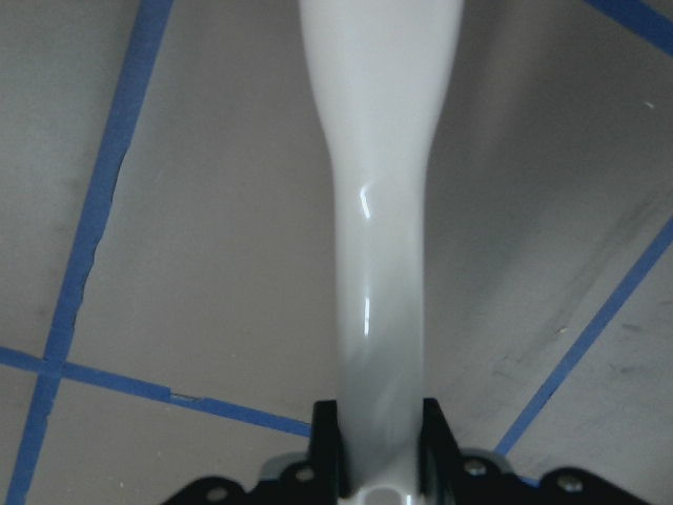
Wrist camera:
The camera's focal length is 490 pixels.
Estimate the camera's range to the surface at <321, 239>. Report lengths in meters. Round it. ~0.21 meters
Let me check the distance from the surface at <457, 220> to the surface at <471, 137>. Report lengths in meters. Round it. ~0.04 meters
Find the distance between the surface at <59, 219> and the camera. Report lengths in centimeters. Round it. ~20 centimeters
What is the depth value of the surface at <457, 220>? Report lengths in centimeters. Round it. ~22 centimeters
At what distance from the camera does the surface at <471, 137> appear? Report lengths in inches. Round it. ~8 inches
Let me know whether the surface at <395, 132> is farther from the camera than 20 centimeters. nope
